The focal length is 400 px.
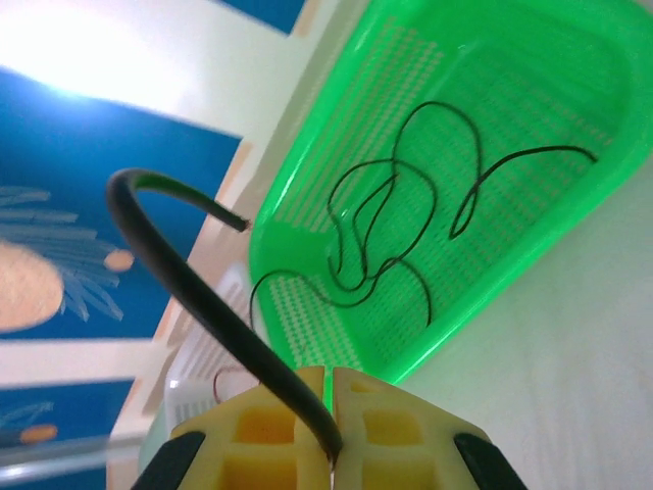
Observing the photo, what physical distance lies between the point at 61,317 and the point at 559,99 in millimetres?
659

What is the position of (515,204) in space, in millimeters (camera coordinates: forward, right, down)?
(317, 152, -32)

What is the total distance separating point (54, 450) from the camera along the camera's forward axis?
0.822m

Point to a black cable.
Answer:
(204,304)

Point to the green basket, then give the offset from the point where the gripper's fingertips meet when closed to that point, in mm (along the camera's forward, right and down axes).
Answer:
(571, 61), offset (177, 168, -159)

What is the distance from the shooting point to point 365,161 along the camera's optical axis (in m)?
0.444

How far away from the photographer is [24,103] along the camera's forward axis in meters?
0.365

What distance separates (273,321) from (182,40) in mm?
290

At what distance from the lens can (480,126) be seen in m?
0.351

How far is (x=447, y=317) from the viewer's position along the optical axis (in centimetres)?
25.6

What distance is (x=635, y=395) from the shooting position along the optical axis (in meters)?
0.246

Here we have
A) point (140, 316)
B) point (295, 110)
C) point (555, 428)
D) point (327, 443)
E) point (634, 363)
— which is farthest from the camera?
point (140, 316)

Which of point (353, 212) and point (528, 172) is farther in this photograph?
point (353, 212)

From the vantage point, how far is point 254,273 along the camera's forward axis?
1.541 ft

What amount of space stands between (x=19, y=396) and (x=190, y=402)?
293 mm

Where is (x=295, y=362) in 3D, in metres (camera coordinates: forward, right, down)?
(0.400, -0.029, 0.118)

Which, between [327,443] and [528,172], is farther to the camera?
[528,172]

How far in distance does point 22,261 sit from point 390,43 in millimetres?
491

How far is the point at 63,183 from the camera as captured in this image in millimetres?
432
